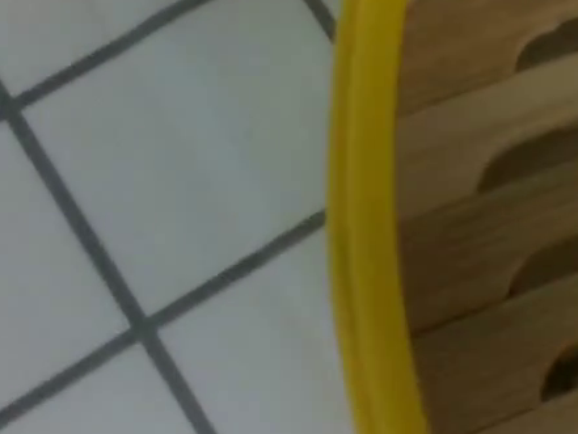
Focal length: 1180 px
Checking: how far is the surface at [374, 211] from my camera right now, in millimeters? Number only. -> 122
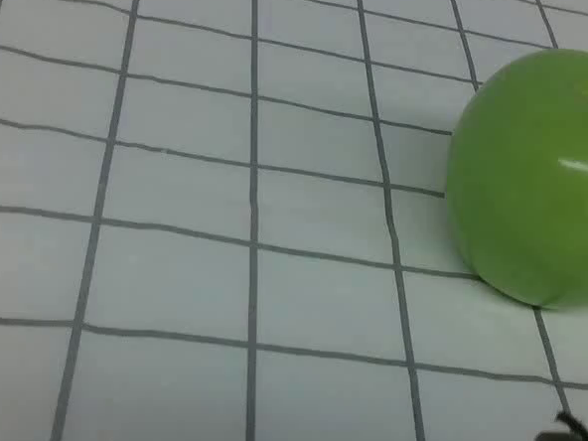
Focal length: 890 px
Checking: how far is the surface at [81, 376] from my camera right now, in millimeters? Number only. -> 228
